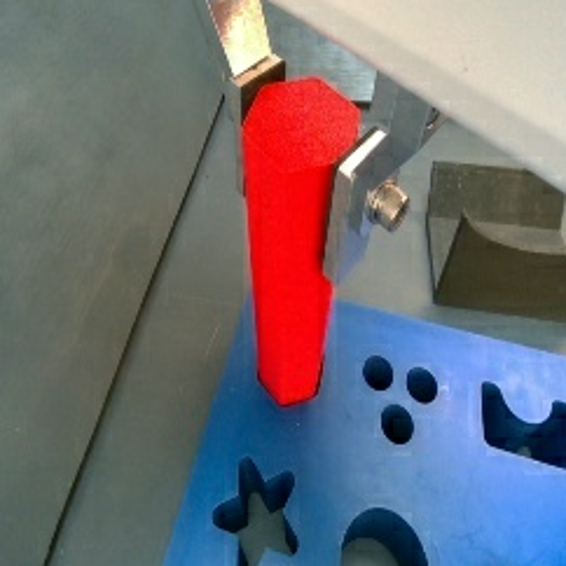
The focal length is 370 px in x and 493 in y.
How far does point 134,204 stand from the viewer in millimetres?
332

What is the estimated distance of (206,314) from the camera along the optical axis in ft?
1.032

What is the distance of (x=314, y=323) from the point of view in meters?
0.172

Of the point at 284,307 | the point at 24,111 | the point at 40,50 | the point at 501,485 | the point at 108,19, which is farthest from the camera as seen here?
the point at 108,19

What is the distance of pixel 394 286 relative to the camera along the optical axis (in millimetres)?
326

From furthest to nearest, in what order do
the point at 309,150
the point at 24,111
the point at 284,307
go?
the point at 24,111 > the point at 284,307 > the point at 309,150

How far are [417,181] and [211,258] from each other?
0.227 meters

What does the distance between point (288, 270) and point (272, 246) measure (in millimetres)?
11

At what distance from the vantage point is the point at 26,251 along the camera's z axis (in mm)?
253

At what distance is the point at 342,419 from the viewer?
21.3cm

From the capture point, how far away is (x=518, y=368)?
22.8 centimetres

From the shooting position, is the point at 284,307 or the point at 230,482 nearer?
the point at 284,307

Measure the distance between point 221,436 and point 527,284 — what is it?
247mm

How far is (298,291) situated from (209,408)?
14.8cm

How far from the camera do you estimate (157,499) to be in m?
0.240

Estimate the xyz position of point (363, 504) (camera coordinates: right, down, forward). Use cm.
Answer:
(4.2, 8.7, 19.0)

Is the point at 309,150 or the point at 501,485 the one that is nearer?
the point at 309,150

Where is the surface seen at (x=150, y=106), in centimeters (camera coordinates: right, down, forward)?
(-13.7, -13.7, 37.5)

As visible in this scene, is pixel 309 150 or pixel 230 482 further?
pixel 230 482

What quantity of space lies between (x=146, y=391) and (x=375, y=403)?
17.2cm

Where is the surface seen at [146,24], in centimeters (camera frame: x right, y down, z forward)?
(-15.1, -21.4, 40.0)

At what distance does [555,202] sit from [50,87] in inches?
17.76

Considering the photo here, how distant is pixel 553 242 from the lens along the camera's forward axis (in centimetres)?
33.8
